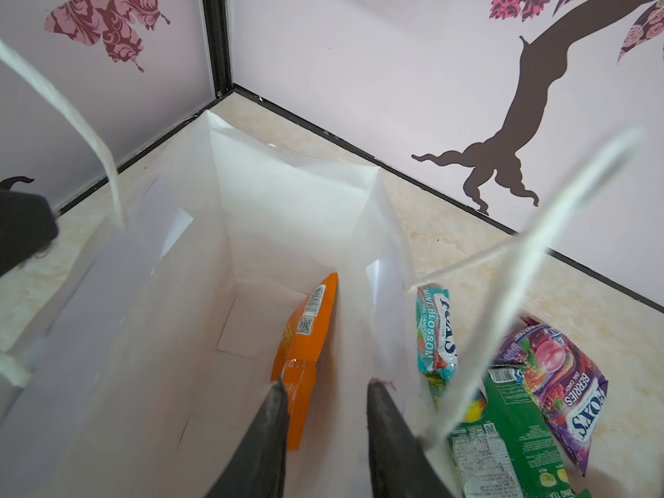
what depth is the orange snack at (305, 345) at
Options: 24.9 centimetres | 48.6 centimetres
24.9 centimetres
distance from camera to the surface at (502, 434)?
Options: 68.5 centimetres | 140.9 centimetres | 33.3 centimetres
33.3 centimetres
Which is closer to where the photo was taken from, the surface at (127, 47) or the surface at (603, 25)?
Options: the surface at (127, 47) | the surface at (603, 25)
the surface at (603, 25)
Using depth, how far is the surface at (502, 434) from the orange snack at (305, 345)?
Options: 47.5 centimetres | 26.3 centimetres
26.3 centimetres
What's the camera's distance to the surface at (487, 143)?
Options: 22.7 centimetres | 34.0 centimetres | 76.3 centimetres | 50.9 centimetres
50.9 centimetres
